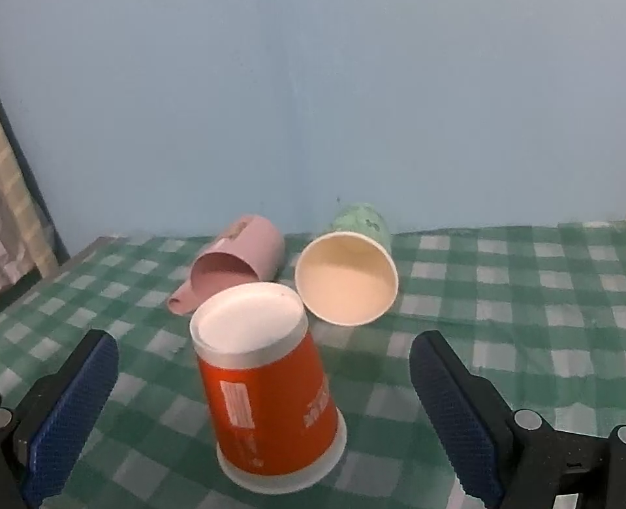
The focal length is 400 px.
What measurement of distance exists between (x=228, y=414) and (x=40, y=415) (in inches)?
5.26

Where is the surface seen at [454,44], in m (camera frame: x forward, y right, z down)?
(0.363, 0.154, -0.214)

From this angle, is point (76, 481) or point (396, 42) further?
point (396, 42)

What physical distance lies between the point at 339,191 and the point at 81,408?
0.425 metres

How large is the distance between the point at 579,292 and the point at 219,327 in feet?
1.080

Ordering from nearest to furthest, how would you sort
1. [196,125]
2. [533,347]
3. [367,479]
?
[367,479] → [533,347] → [196,125]

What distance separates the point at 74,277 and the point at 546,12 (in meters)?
0.671

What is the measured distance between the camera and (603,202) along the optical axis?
395 millimetres

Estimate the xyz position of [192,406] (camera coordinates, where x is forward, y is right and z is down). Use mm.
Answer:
(280, -88, 116)

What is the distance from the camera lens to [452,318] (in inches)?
13.13

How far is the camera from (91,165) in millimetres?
557

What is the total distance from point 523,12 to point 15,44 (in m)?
0.752

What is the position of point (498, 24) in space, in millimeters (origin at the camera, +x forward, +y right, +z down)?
(339, 201, -232)

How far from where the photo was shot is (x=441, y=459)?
0.217 metres

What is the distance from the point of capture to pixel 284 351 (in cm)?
18.1

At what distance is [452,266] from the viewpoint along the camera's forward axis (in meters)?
0.403

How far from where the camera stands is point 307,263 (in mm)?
341

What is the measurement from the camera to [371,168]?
458 millimetres

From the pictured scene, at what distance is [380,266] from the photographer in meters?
0.359

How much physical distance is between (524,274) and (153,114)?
1.607ft

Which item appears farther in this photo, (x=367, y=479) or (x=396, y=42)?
(x=396, y=42)

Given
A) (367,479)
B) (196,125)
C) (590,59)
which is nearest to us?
(367,479)
